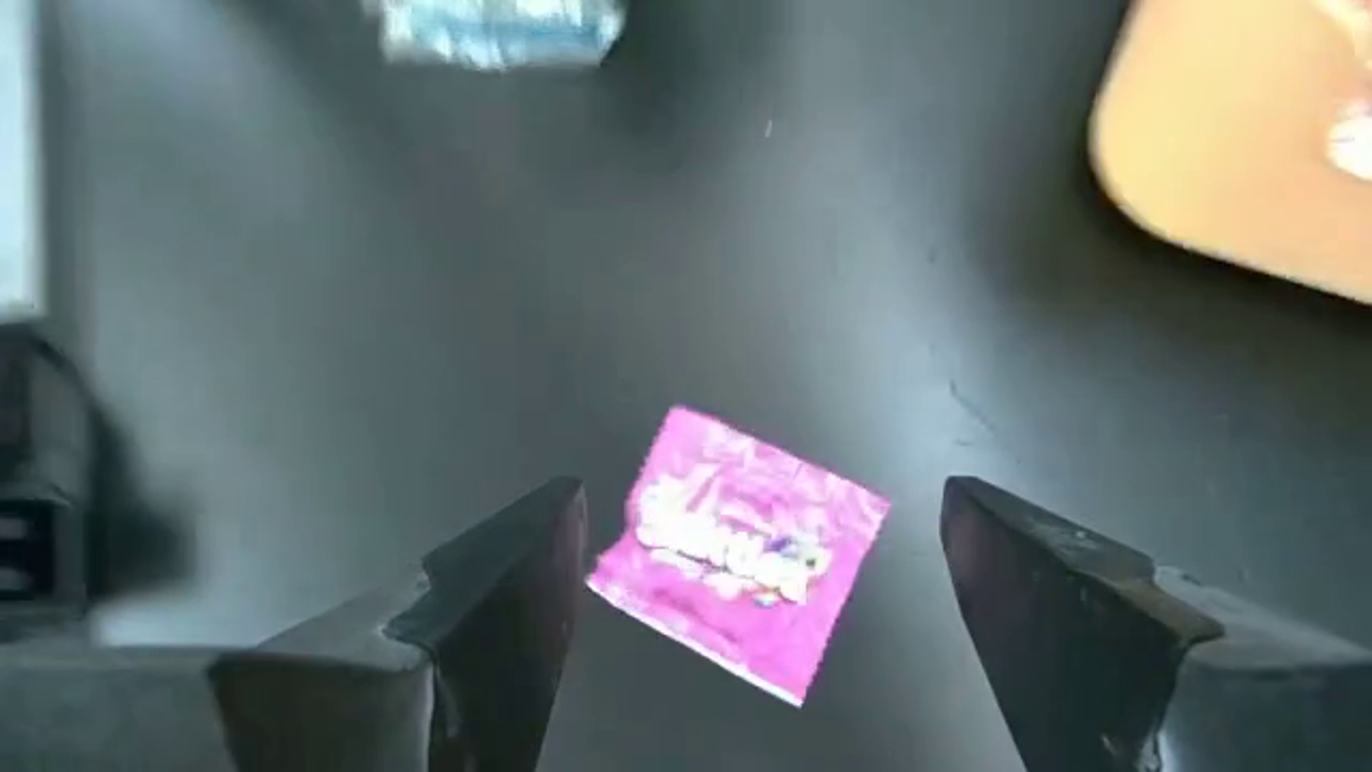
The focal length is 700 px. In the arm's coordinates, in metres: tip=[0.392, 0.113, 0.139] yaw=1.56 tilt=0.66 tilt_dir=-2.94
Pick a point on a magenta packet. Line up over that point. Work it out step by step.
Magenta packet: pixel (738, 545)
Spot straight below the gripper: (793, 556)
Gap right in the image ≈ -0.019 m
Gap up in the image ≈ 0.004 m
Image right, in the arm's axes = (cos(yaw), sin(yaw)) = (cos(1.56), sin(1.56)) = (0.011, 1.000)
Image up, in the arm's axes = (-sin(yaw), cos(yaw)) = (-1.000, 0.011)
Move = gap right · image right + gap up · image up = -0.019 · (0.011, 1.000) + 0.004 · (-1.000, 0.011) = (-0.004, -0.019) m
New position = tip + move = (0.392, 0.113) + (-0.004, -0.019) = (0.388, 0.094) m
Distance to move = √((-0.004)² + (-0.019)²) = 0.019 m
Lined up already (within 0.02 m)? 0.019 < 0.02, so yes
